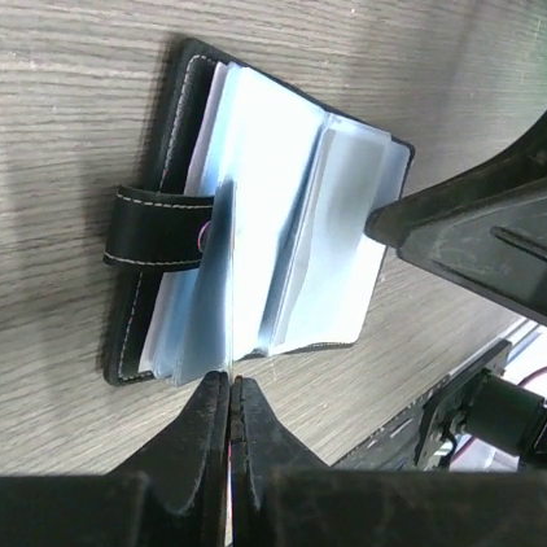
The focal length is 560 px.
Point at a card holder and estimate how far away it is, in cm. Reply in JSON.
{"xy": [161, 217], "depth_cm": 14.7}
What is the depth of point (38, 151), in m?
0.132
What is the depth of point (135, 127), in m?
0.151
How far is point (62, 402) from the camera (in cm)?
16.8
